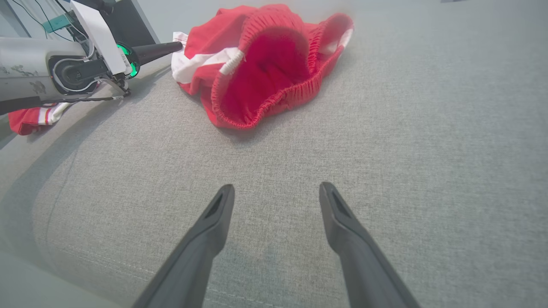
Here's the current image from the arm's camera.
The estimated depth of the point at <356, 93> from the camera is 7.2 in.
The point at <356, 93> lies at a distance from the point at <67, 219> of about 11.8 in.
As for the point at <373, 161> and the point at <282, 154>, the farther away is the point at <282, 154>.
The photo places the point at <67, 219> at a depth of 8.0 in.
The Euclidean distance from the point at <492, 180> to the point at <373, 161> measures 2.6 in.
In this image, the depth of the point at <147, 135> is roughly 8.9 in.
